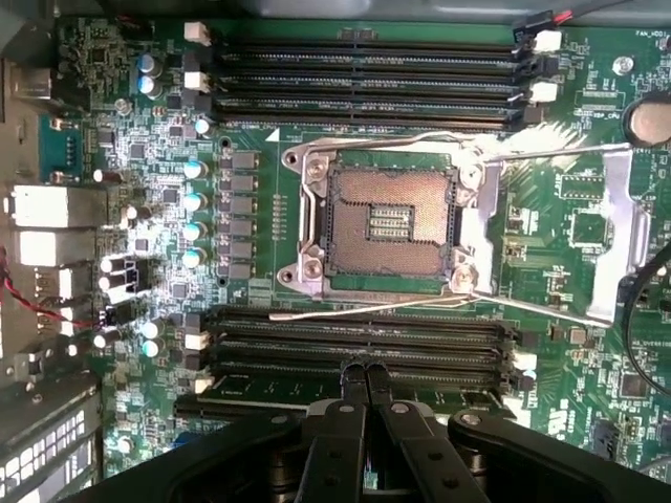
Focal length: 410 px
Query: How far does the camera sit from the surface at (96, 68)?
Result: approximately 19.5 centimeters
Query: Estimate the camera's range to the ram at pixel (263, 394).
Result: approximately 18.1 centimeters
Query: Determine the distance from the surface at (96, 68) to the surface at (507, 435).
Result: approximately 22.5 centimeters
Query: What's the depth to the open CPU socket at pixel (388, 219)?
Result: approximately 19.3 centimeters
